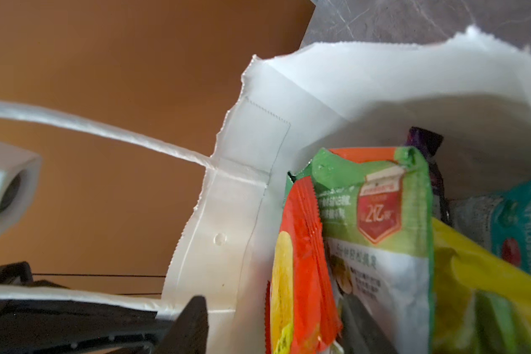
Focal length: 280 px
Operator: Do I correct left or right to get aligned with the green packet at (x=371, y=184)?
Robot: Right
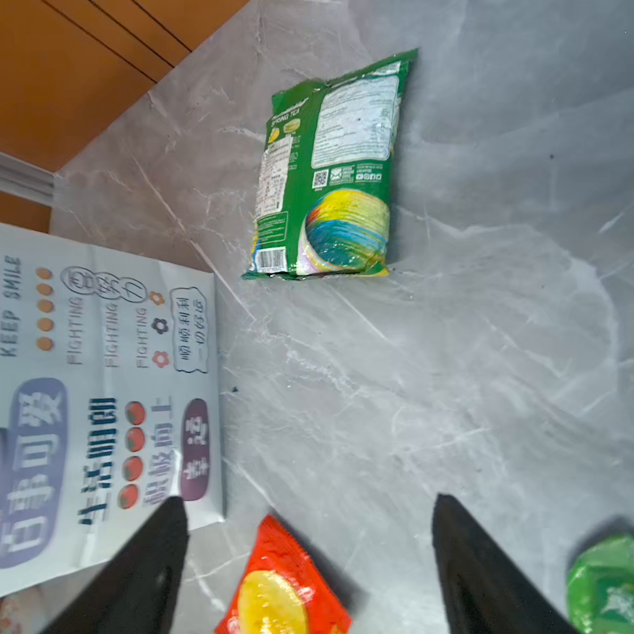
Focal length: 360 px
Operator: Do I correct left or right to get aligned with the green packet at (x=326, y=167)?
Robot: Right
